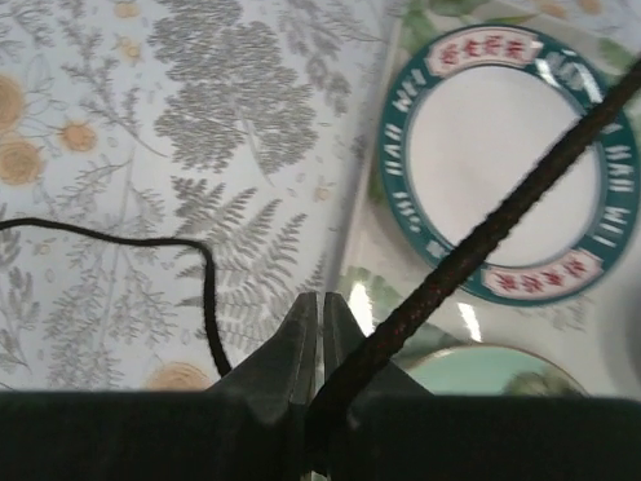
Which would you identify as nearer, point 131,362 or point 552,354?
point 131,362

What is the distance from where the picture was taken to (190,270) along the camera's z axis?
0.33 meters

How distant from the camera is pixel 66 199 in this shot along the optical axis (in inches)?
12.47

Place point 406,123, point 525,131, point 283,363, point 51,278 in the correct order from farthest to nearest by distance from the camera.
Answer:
1. point 525,131
2. point 406,123
3. point 51,278
4. point 283,363

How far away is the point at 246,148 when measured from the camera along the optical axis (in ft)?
1.12

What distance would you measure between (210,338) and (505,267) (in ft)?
0.67

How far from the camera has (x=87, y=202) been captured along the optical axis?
31.9cm

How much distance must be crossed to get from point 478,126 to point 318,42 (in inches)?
5.08

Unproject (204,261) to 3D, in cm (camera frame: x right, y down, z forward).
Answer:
(-7.4, 1.4, 32.8)

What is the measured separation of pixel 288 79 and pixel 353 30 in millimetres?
63

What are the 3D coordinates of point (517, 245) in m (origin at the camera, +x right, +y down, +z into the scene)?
(0.138, 0.003, 0.352)

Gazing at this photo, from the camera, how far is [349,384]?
0.08 meters

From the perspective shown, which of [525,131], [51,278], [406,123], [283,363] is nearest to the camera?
[283,363]

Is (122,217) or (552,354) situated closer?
(122,217)

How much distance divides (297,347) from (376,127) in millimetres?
283

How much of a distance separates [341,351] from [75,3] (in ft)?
1.11

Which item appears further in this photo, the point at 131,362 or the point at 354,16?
the point at 354,16

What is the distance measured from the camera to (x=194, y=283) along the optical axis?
325mm

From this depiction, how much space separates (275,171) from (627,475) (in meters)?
0.32

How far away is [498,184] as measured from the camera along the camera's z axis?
35.7 centimetres

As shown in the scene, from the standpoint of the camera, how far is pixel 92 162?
322mm

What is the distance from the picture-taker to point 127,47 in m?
0.34

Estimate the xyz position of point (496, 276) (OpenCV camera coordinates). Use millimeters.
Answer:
(118, 24, 339)
